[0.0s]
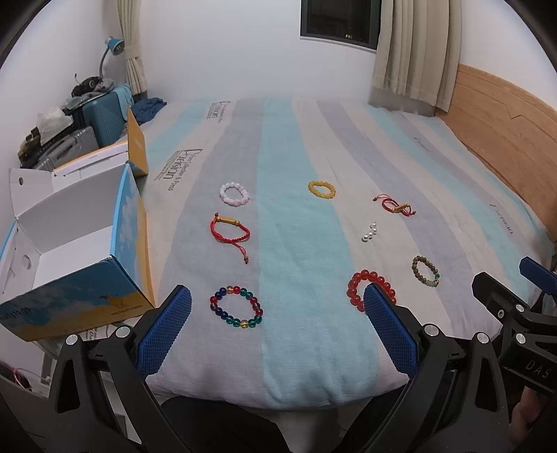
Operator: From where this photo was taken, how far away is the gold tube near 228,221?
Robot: 0.365 m.
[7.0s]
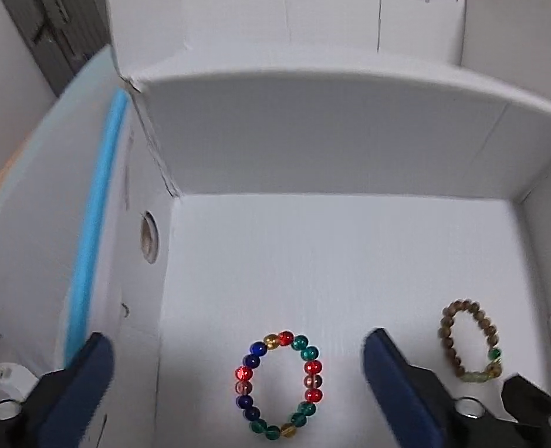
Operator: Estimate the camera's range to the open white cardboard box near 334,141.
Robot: 0.234 m.
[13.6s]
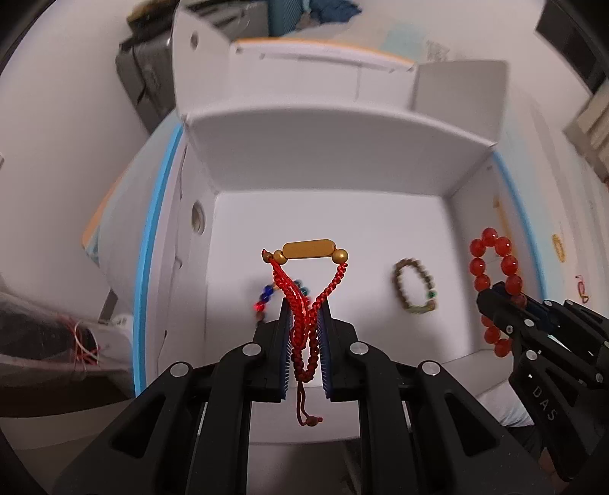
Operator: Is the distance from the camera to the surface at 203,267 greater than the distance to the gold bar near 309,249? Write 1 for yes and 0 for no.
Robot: 1
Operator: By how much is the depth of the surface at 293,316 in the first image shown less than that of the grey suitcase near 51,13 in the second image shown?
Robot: 0.177 m.
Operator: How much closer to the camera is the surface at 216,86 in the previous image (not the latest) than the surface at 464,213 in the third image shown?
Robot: 0.074 m.
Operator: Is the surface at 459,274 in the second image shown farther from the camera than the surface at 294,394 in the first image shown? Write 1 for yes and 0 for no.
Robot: 1
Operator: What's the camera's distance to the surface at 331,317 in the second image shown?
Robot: 0.244 m.
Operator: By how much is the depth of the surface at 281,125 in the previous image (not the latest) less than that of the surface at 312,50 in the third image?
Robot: 0.070 m.
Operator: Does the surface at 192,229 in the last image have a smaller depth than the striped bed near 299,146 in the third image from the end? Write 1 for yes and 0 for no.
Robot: 1
